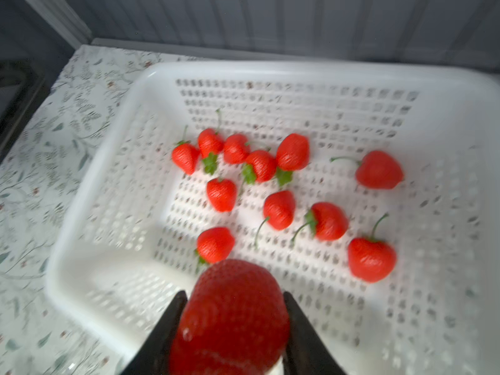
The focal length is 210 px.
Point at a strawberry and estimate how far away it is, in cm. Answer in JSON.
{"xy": [231, 337], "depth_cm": 6.6}
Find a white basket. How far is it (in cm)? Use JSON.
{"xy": [127, 224], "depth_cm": 26.3}
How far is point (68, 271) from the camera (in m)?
0.203
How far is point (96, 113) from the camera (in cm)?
43.2
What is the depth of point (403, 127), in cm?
20.4
